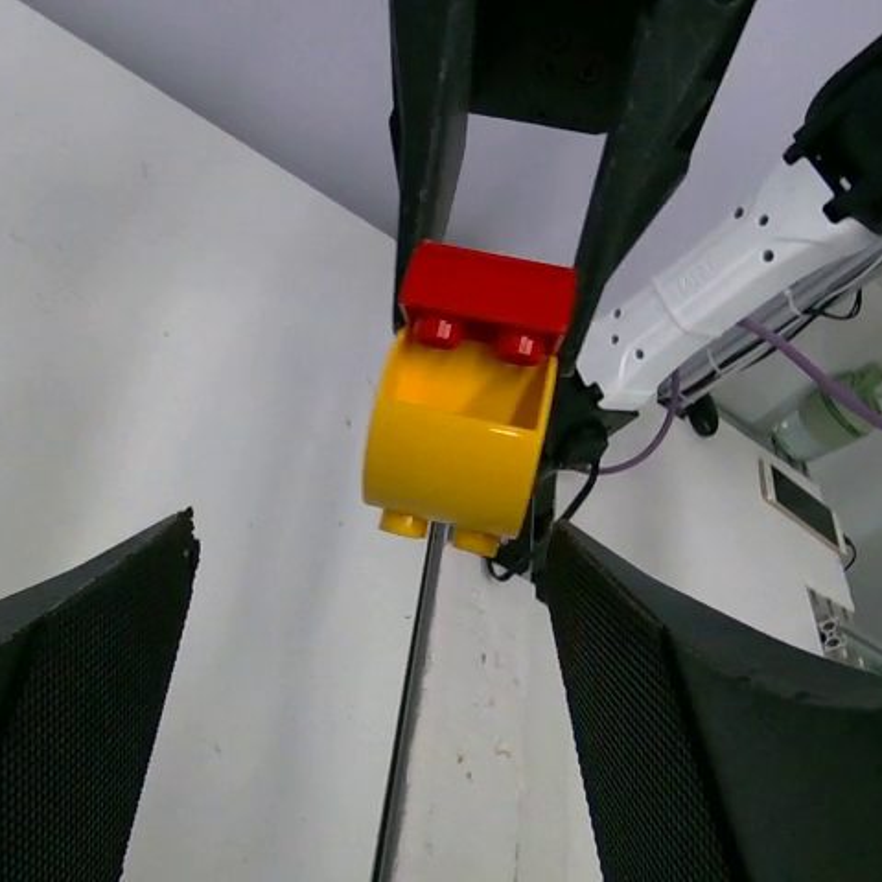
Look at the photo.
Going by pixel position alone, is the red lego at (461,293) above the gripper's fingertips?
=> Yes.
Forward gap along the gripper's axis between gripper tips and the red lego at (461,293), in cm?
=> Roughly 2.7cm ahead of the tips.
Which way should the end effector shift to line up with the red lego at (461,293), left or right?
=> Easy: right.
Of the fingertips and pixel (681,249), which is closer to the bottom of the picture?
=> The fingertips are nearer the bottom of the picture than pixel (681,249).
